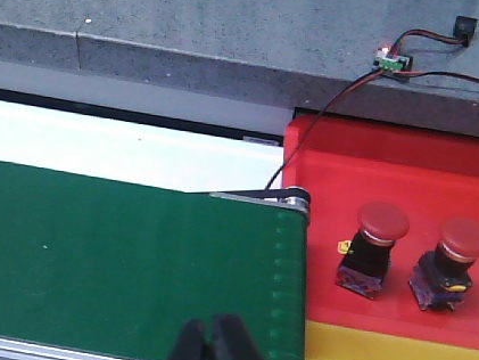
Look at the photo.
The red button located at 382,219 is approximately 3.7 cm in width.
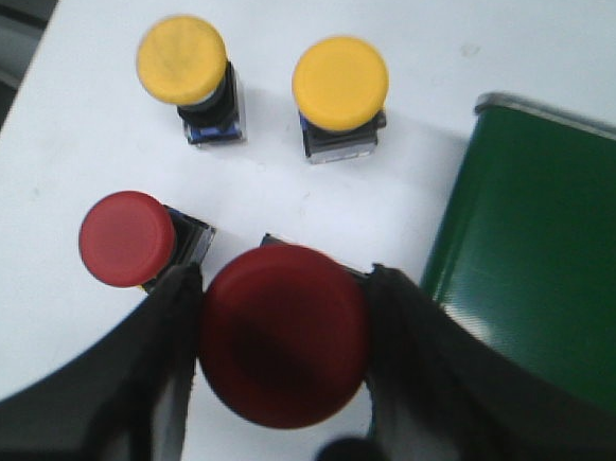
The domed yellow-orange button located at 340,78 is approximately 3.8 cm in width.
